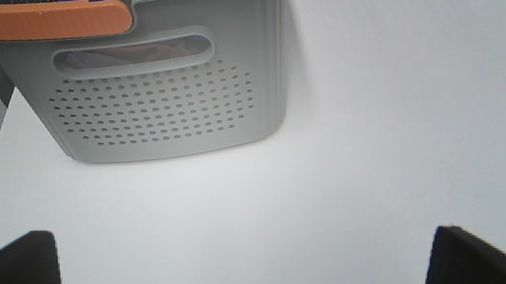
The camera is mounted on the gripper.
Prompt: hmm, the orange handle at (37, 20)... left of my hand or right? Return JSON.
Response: {"estimate": "left"}

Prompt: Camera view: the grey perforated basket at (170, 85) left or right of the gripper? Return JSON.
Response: {"estimate": "left"}

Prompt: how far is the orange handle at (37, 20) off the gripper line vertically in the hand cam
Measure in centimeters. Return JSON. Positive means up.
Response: {"up_cm": 3.6}

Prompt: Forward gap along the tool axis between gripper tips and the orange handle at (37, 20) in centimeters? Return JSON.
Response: {"estimate_cm": 21.9}

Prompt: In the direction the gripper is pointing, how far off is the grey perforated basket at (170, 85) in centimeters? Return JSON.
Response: {"estimate_cm": 26.8}

